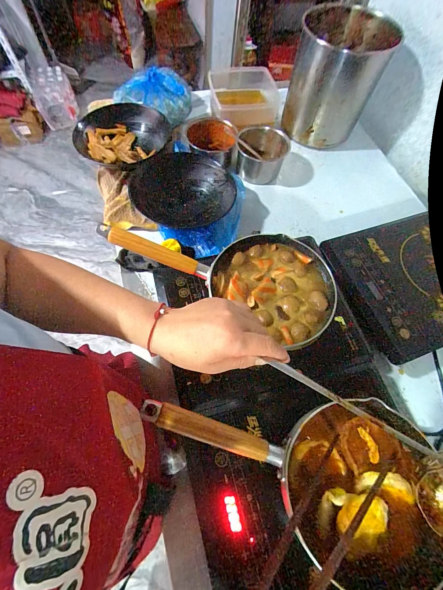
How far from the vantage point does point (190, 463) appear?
0.400m

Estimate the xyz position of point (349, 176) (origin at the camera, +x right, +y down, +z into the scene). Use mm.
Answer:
(357, -329, 757)

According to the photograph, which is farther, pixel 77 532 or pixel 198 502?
pixel 198 502

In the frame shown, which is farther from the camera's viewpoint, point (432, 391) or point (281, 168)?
point (281, 168)

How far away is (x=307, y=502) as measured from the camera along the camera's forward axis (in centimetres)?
33.9

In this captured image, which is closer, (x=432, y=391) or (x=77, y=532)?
(x=77, y=532)

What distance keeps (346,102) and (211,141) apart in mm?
346

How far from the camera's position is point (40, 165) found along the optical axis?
210.3 centimetres

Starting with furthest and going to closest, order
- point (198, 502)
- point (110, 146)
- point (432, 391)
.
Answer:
point (110, 146)
point (432, 391)
point (198, 502)

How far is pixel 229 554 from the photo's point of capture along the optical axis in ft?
1.123

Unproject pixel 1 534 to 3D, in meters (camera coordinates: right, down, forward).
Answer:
(-0.122, 0.133, 0.143)

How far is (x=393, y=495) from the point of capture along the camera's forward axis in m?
0.349

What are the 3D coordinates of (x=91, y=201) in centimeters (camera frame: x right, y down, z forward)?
(-91.4, -64.9, 185.5)

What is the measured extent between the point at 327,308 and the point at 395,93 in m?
0.710

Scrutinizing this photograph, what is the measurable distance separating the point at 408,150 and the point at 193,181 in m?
0.597

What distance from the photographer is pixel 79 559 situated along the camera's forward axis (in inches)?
6.68

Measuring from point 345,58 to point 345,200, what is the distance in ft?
0.987

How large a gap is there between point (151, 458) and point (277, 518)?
0.196 meters

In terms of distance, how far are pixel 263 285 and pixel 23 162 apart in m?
2.649

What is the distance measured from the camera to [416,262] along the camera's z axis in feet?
1.805

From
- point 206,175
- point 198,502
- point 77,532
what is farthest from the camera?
point 206,175

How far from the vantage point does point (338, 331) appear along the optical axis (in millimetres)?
471

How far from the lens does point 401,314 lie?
0.499 metres
